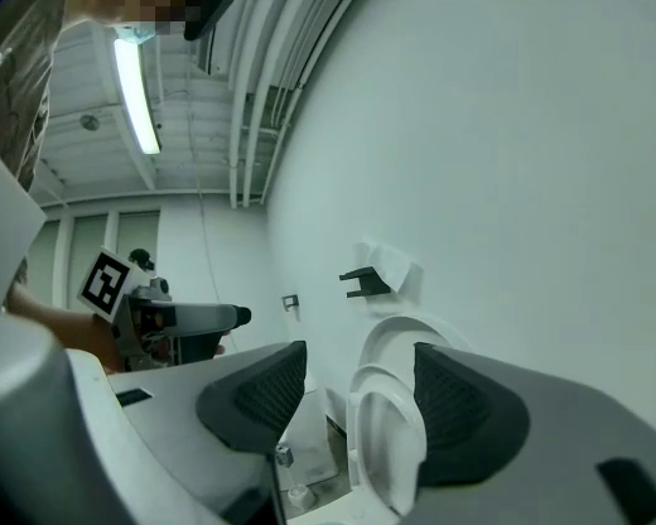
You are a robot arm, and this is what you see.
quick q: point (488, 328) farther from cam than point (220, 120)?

no

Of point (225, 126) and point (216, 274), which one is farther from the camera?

point (216, 274)

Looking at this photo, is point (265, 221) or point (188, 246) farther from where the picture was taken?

point (265, 221)

